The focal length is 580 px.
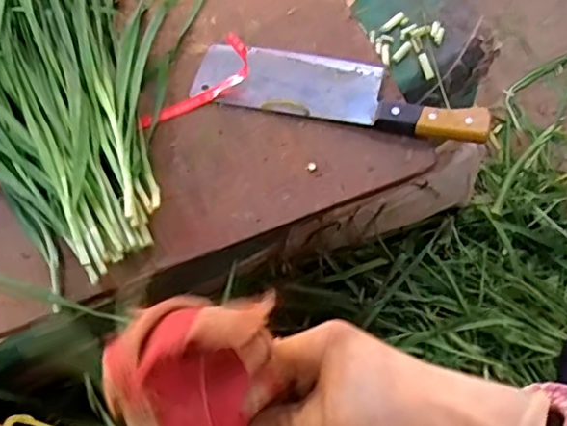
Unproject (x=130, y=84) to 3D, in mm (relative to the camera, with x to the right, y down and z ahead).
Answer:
(-134, -113, 515)

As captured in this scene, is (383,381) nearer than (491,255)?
Yes

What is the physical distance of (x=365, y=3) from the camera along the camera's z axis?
0.598m

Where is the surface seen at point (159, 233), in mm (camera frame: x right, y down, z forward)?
(-102, 17, 482)

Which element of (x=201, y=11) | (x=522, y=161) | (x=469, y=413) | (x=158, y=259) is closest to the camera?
(x=469, y=413)

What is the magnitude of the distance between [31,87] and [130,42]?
9.7 centimetres

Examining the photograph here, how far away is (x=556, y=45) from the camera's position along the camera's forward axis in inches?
42.47

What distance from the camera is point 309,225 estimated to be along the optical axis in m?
0.621

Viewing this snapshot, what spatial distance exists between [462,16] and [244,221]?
0.309 m

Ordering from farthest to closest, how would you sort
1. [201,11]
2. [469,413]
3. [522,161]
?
1. [522,161]
2. [201,11]
3. [469,413]

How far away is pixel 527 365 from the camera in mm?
701

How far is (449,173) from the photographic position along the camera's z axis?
0.722 m

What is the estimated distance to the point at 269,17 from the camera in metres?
0.582

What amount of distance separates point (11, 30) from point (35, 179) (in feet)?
0.551

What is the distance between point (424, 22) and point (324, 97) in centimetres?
14.6

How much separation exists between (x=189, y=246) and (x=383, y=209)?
290 millimetres

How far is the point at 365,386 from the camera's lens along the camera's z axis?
29.3 centimetres

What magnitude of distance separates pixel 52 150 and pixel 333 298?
32.7cm

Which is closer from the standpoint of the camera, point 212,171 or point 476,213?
point 212,171

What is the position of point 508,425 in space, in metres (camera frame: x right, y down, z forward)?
(0.112, 0.105, 0.280)

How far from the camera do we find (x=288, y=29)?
0.573m

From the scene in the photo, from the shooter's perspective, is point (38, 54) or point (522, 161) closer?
point (38, 54)

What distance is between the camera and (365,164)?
1.627ft
